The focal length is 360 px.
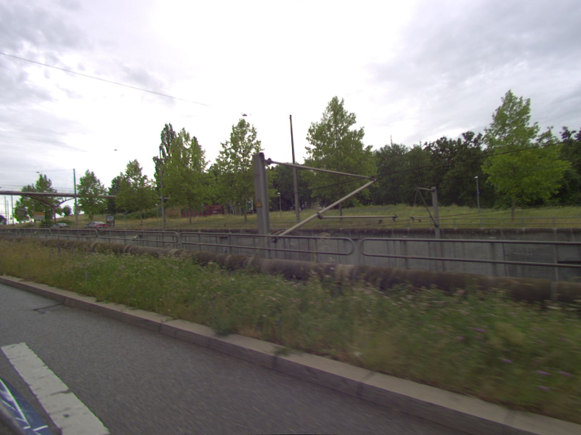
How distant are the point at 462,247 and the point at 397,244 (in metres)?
3.08

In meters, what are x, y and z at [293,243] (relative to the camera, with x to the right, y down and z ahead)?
(0.18, 1.53, 22.16)

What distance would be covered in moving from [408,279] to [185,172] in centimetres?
4044

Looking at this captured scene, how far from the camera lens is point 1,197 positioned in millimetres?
75311

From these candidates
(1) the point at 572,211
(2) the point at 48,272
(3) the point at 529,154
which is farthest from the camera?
(1) the point at 572,211

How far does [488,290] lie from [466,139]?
40531 millimetres

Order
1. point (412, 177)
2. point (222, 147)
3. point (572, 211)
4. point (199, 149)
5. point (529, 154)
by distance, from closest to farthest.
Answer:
point (529, 154) < point (572, 211) < point (222, 147) < point (199, 149) < point (412, 177)

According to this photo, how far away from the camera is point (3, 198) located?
251 feet

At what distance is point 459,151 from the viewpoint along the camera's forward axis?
51.4 m

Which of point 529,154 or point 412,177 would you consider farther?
point 412,177

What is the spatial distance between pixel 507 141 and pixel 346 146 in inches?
542

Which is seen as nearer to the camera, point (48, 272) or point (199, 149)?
point (48, 272)

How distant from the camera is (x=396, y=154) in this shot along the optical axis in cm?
6521

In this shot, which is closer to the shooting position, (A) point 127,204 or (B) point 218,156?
(B) point 218,156

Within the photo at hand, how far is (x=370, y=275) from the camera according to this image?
1919 centimetres

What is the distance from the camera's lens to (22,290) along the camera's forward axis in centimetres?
854

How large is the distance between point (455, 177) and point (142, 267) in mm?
49022

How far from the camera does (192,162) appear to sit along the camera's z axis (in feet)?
173

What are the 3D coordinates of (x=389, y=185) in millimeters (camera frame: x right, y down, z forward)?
(17676, -5612, 64432)

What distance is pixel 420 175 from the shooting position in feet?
204

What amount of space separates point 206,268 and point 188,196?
49294 mm

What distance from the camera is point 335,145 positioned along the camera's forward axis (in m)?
35.8

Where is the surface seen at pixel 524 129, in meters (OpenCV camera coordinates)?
(17.47, -6.36, 26.63)
